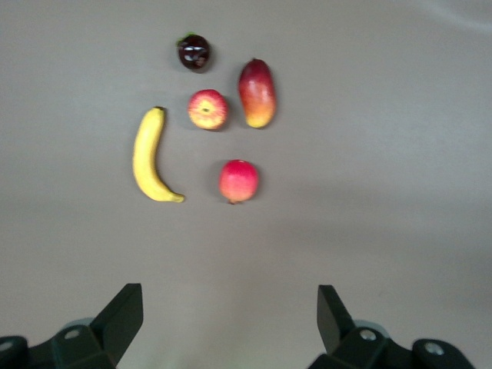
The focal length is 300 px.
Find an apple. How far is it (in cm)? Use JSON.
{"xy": [208, 108], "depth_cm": 53.4}
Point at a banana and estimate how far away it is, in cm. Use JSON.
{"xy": [147, 157], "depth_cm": 58.0}
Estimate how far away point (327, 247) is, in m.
0.636
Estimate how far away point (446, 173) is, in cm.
61.2
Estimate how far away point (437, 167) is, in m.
0.610
